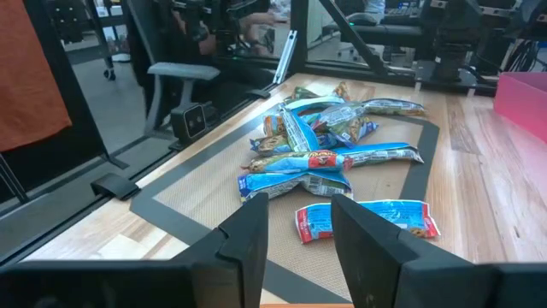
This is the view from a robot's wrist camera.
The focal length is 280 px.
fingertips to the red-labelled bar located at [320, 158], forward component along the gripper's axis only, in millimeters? 194 millimeters
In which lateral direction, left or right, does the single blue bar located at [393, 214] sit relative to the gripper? Right
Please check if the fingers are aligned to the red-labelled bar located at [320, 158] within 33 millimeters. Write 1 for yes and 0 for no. 0
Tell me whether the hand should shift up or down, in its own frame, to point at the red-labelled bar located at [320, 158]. Down
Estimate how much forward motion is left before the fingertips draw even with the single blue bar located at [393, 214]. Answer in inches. 5.2 inches
